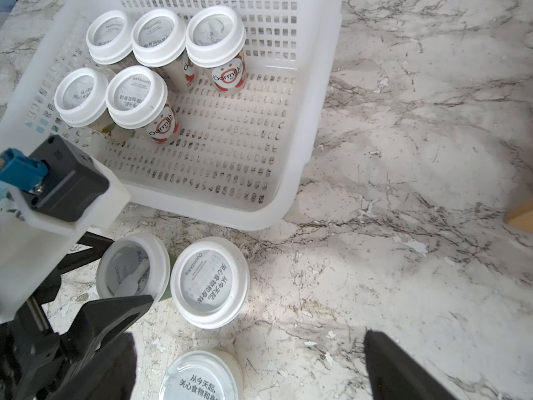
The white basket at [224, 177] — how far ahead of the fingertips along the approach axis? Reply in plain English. Measured along the approach axis, the fingertips are short of the white basket at [224, 177] by 250 millimeters.
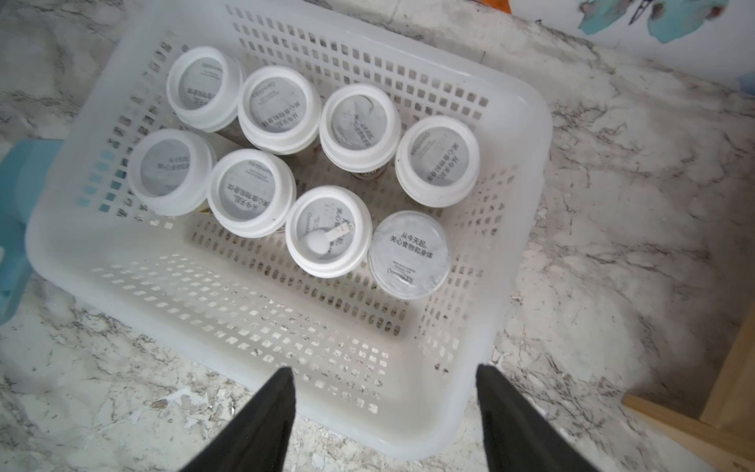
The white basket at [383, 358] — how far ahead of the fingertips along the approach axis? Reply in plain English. Measured along the approach axis, the fingertips are short of the white basket at [383, 358] by 114 millimeters.
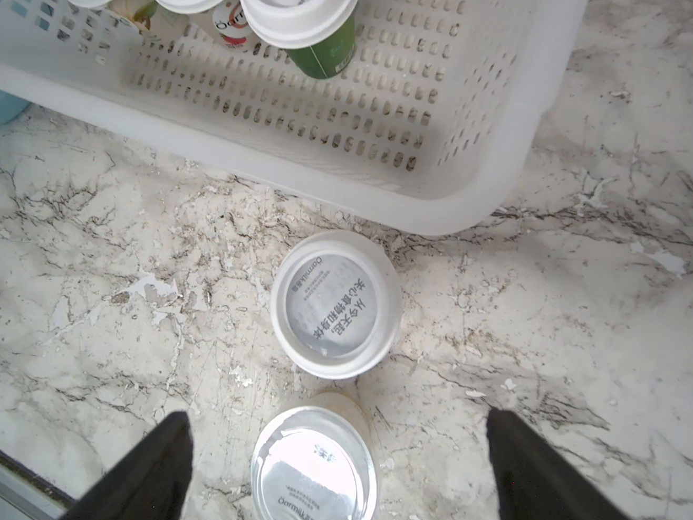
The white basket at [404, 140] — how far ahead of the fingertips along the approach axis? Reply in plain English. Measured along the approach axis, the fingertips are short of the white basket at [404, 140] by 199 millimeters.
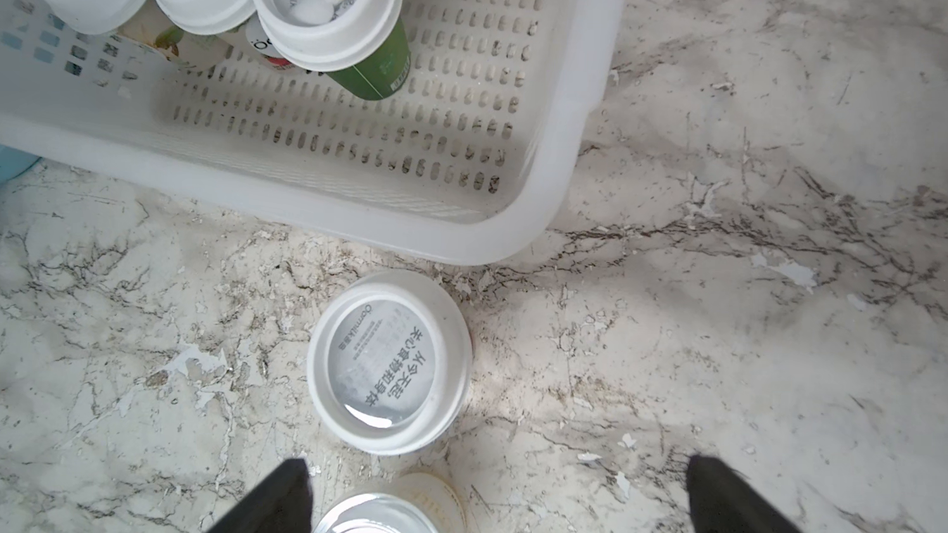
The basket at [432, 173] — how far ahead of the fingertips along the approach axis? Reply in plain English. Measured along the approach axis, the fingertips are short of the basket at [432, 173] by 196 millimeters.
